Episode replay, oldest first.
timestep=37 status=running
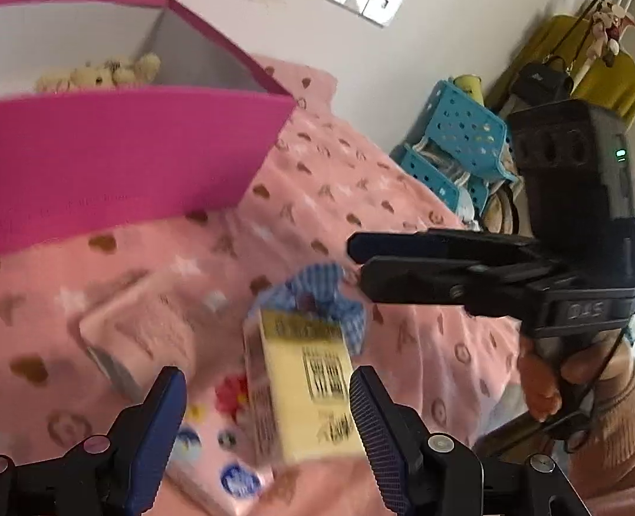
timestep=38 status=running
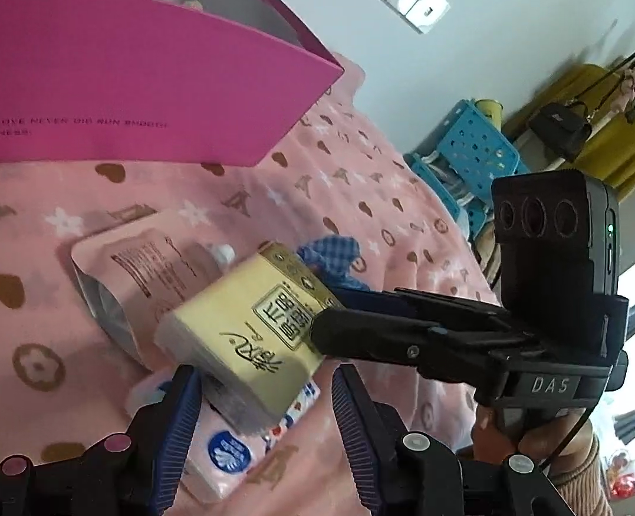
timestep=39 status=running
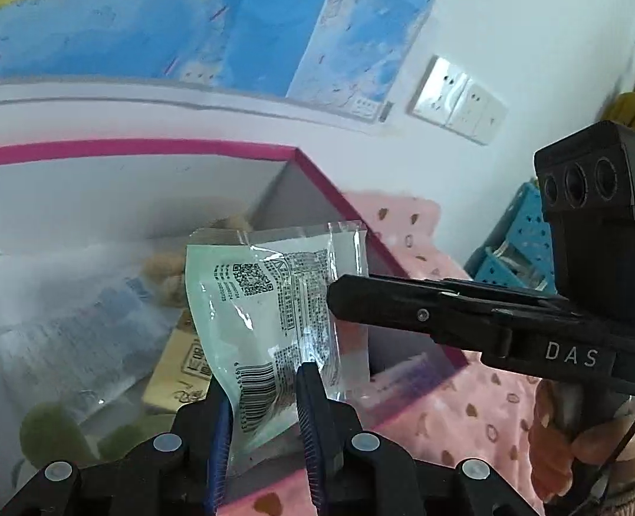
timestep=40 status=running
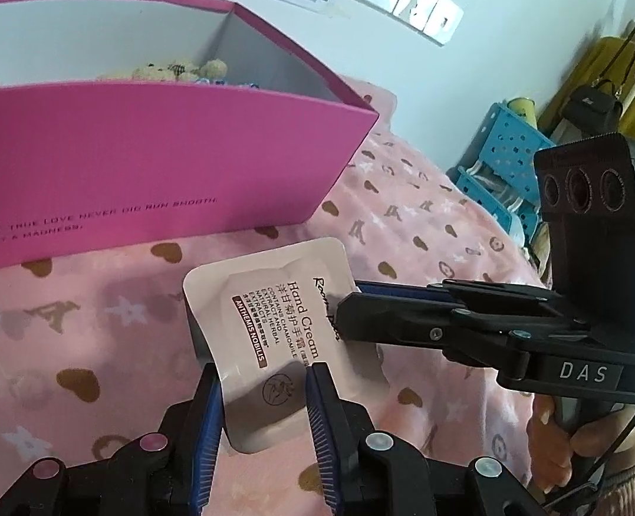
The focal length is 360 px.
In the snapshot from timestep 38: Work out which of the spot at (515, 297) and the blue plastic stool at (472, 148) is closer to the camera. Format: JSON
{"result": "spot at (515, 297)"}
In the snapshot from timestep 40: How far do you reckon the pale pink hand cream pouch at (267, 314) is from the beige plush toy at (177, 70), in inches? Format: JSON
{"result_in": 10.7}
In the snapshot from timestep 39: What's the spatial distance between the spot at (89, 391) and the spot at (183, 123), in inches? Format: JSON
{"result_in": 8.6}
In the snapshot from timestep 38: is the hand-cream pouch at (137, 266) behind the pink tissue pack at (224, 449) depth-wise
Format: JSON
{"result": true}
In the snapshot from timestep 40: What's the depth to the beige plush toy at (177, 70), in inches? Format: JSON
{"result_in": 11.2}
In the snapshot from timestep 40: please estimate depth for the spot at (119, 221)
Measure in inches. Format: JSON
{"result_in": 6.7}
